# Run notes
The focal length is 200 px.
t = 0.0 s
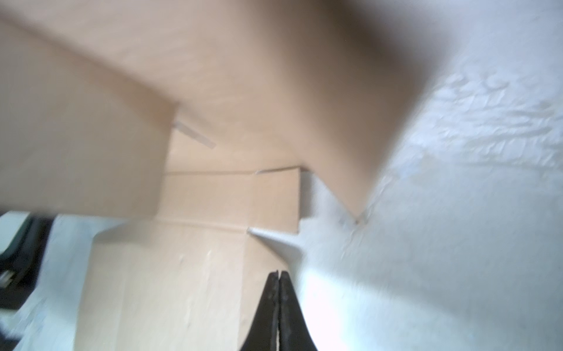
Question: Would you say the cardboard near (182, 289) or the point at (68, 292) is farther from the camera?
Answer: the point at (68, 292)

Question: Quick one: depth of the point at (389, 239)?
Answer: 13.4 centimetres

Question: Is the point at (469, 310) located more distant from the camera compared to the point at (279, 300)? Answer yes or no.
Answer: yes

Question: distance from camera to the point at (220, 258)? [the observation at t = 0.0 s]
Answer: 17.6 centimetres

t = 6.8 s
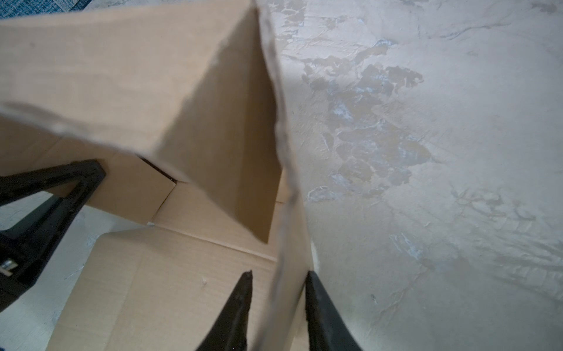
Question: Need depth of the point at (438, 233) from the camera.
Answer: 15.8 centimetres

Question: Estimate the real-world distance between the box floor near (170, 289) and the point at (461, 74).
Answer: 34.5 centimetres

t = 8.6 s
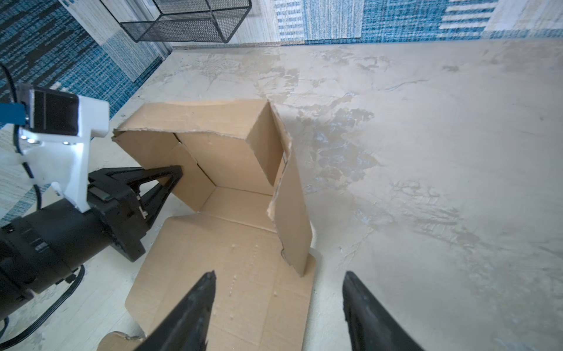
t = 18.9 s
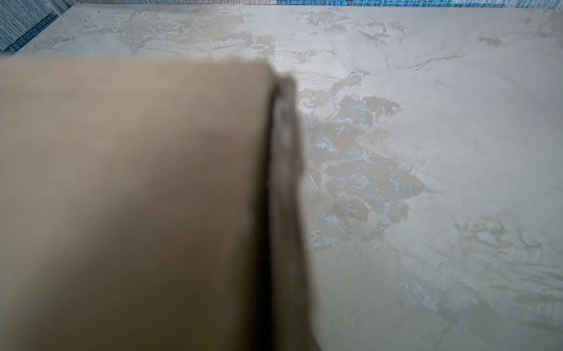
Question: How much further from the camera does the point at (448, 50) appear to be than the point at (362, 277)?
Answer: 8.9 centimetres

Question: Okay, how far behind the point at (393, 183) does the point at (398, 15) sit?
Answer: 10.3 centimetres

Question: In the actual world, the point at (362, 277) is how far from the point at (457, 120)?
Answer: 17.2 centimetres

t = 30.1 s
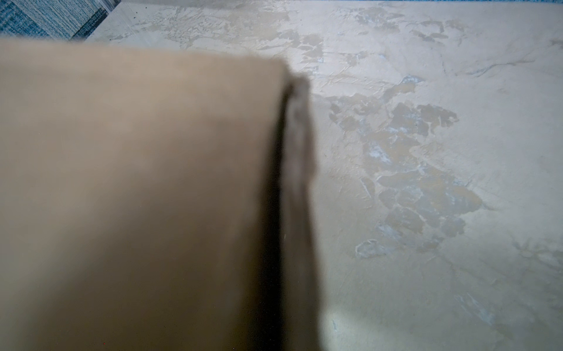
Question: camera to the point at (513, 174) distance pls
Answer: 17.4 centimetres

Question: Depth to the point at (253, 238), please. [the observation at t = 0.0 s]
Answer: 16.9 centimetres

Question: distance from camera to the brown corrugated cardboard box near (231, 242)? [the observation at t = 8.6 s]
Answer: 27.5 centimetres

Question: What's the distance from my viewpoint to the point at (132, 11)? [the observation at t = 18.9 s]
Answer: 37.3 centimetres

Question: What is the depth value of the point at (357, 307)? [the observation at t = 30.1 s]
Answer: 15.6 centimetres

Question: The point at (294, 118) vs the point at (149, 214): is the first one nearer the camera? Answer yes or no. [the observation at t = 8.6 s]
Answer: no

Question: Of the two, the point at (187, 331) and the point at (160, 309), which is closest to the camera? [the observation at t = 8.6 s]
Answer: the point at (187, 331)

